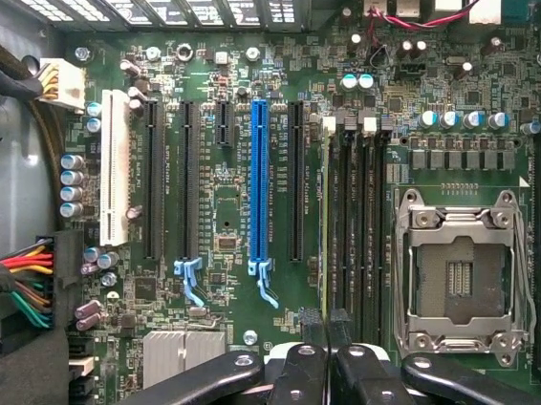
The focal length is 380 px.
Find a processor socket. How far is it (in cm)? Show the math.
Position in the image: (465, 275)
Edges: (462, 352), (464, 206)
Apparent size = √((464 − 462)² + (352 − 206)²) = 146 px
Physical size ≈ 8.4 cm
Distance from the camera = focal length × physical size ÷ apparent size = 380 × 8.4 ÷ 146 = 21.9 cm
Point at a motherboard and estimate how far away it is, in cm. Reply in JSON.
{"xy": [239, 62], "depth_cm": 22.1}
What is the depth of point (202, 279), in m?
0.219
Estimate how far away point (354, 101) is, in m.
0.221
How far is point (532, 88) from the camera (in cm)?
22.1
